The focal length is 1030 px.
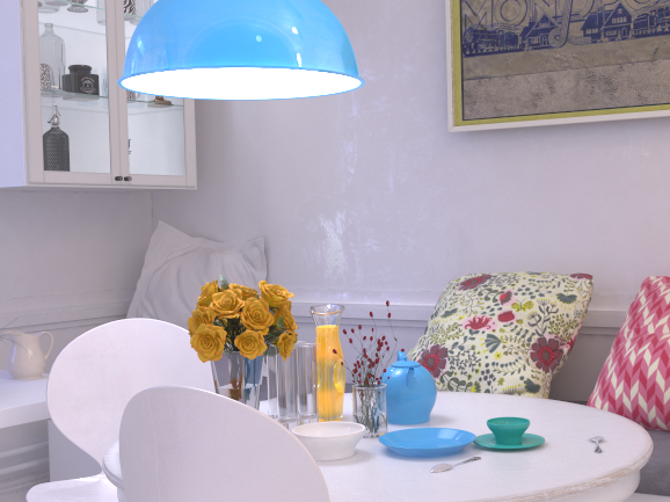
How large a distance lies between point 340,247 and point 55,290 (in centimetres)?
115

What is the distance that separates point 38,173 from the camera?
11.9ft

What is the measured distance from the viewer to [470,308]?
326cm

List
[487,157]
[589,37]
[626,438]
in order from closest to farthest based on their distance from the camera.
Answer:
[626,438] < [589,37] < [487,157]

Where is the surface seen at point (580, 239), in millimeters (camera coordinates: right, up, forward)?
(823, 39, 3398)

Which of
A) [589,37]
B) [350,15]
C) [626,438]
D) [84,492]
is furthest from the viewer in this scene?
[350,15]

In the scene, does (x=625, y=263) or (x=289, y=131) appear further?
(x=289, y=131)

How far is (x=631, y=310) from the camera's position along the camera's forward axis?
3.06 metres

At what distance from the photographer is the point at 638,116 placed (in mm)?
3195

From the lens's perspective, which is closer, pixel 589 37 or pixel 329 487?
pixel 329 487

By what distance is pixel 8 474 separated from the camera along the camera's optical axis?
399cm

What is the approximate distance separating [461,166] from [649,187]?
70 cm

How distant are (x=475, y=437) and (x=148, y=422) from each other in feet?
2.27

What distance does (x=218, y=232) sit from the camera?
14.3 feet

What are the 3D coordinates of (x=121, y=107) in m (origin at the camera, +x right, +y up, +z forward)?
(-0.79, 0.54, 3.92)

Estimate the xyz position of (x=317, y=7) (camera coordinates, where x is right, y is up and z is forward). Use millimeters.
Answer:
(-39, 539, 2291)

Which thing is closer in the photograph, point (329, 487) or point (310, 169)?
point (329, 487)

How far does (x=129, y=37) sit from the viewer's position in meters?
3.95

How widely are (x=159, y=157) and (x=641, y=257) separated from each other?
6.22ft

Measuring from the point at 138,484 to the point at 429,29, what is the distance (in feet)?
7.96

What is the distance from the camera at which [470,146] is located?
3634 millimetres

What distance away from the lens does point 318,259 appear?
160 inches

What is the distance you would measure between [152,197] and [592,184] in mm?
2049
